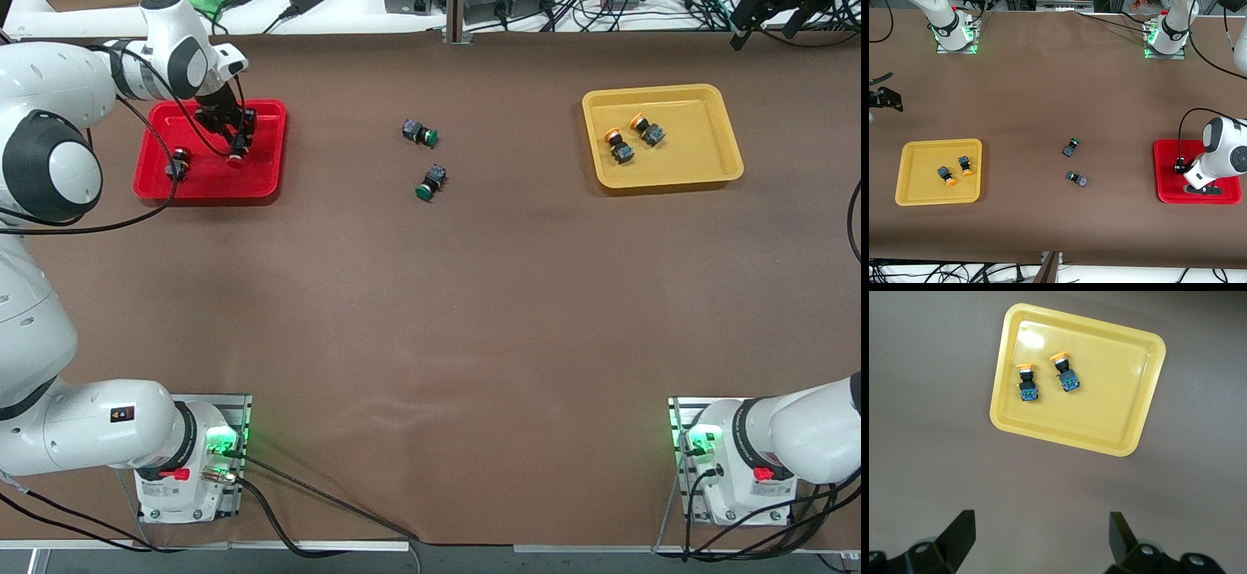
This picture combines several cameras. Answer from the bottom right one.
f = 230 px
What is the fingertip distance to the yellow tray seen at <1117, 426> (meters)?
0.395 m
